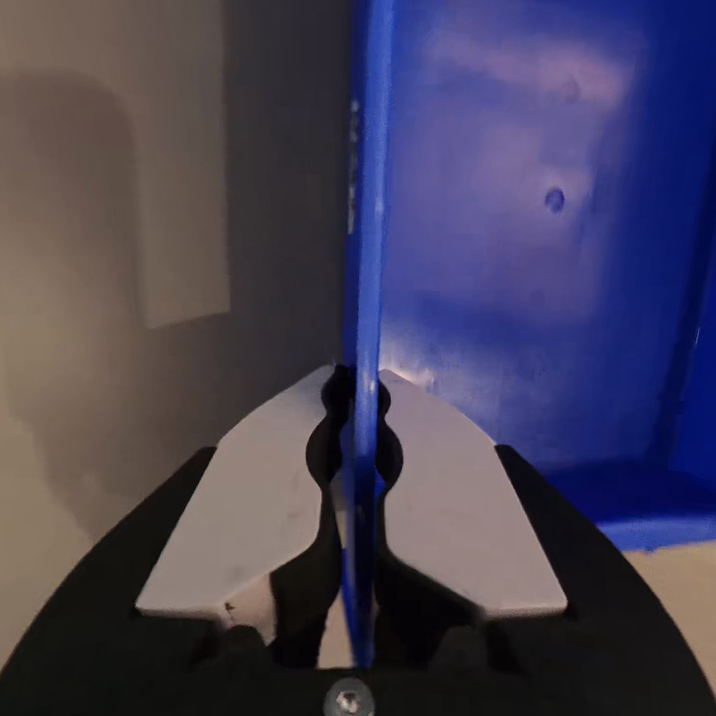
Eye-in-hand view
<question>How much deeper does the surface at [600, 46] sit in the image than the surface at [169, 124] in centimeters? Roughly is fine.</question>
<answer>3</answer>
<question>From this vantage point, how far off is the surface at [338, 322] in centimeters? Roughly is fine.</question>
<answer>19</answer>
<question>Quick one: how much further out is the surface at [548, 42] than the surface at [588, 541] in centimeters? Roughly is fine.</question>
<answer>12</answer>
<question>Of the two, the surface at [675, 91] and the surface at [371, 167], which is closest to the camera?</question>
<answer>surface at [371, 167]</answer>
<question>Quick check: how far is the surface at [588, 541] from the surface at [169, 124] in centimeters? Roughly is fine.</question>
<answer>19</answer>
<question>If I drew a straight line from the surface at [600, 46] to the surface at [338, 322], how long would it be in centimeters? Roughly is fine.</question>
<answer>16</answer>
